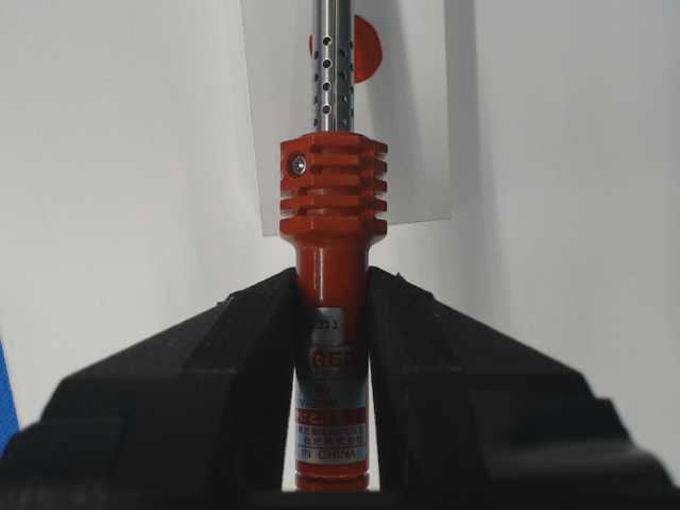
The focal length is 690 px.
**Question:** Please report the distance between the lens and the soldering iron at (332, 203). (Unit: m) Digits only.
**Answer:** 0.146

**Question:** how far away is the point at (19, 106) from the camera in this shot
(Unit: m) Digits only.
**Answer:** 0.199

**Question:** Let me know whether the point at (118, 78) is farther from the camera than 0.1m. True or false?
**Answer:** true

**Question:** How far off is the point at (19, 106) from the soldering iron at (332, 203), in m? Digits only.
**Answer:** 0.110

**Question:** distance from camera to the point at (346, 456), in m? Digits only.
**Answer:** 0.146

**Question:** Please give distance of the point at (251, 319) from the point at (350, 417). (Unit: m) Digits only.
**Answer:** 0.047

